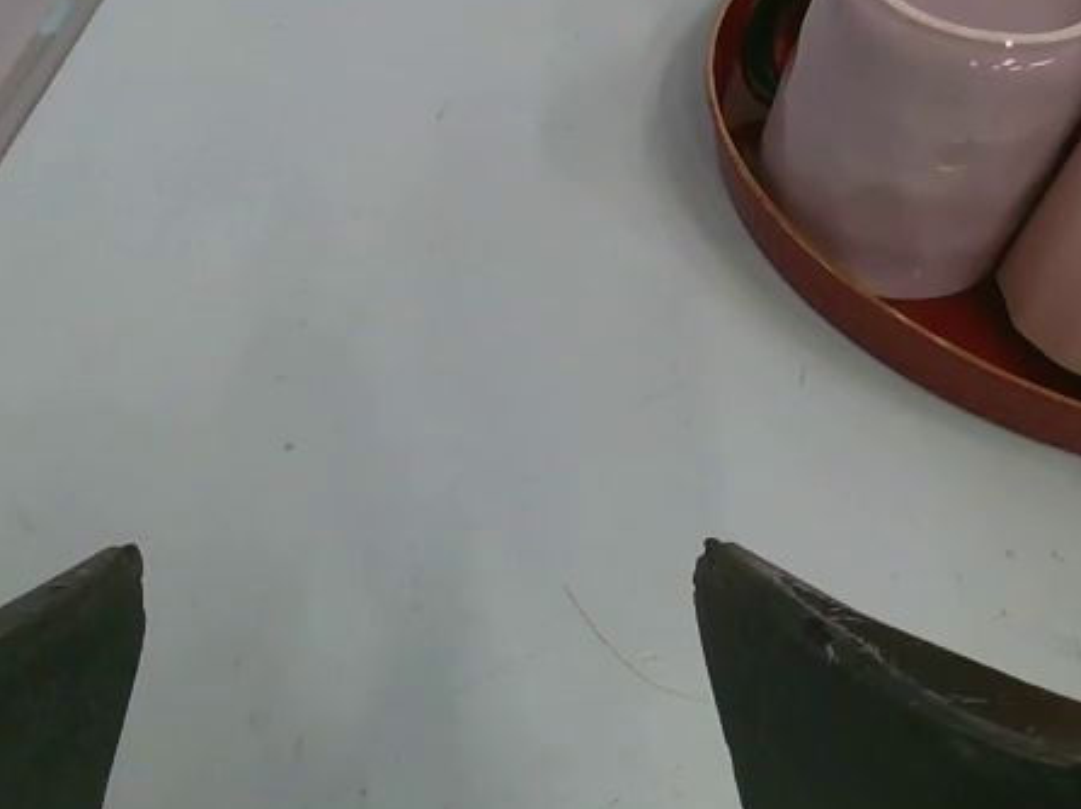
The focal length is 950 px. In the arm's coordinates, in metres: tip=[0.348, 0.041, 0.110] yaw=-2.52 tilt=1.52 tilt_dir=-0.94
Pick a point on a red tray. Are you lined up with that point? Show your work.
Red tray: at (1079, 417)
Spot straight below the gripper: (431, 768)
Offset right in the picture ≈ 0.181 m
Offset up in the picture ≈ 0.086 m
Picture right, in the arm's axes = (cos(yaw), sin(yaw)) = (cos(-2.52), sin(-2.52)) = (-0.813, -0.582)
Picture up, in the arm's axes = (-sin(yaw), cos(yaw)) = (0.582, -0.813)
Move = offset right · picture right + offset up · picture up = 0.181 · (-0.813, -0.582) + 0.086 · (0.582, -0.813) = (-0.097, -0.175) m
Goal = tip + move = (0.348, 0.041) + (-0.097, -0.175) = (0.251, -0.134) m
Length of the move = √((-0.097)² + (-0.175)²) = 0.200 m
Lined up (within 0.02 m)? 0.200 ≥ 0.02, so no
